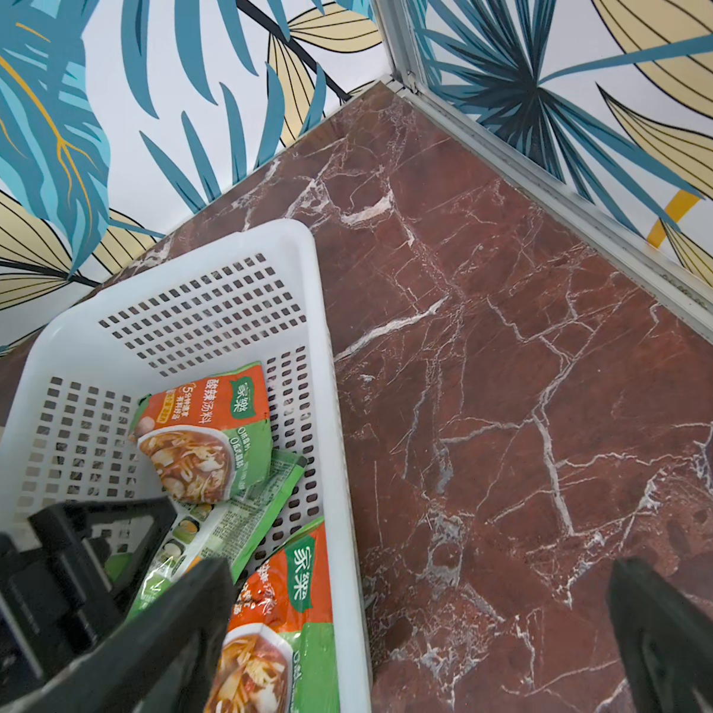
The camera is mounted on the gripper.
(1) If the left and right halves of the photo were swapped, would the part of the white perforated basket at x=227, y=308 end up in the right half?
Solution: yes
(2) Starting at the middle of the photo, does the path to the white perforated basket at x=227, y=308 head towards or away from the left border?
Solution: towards
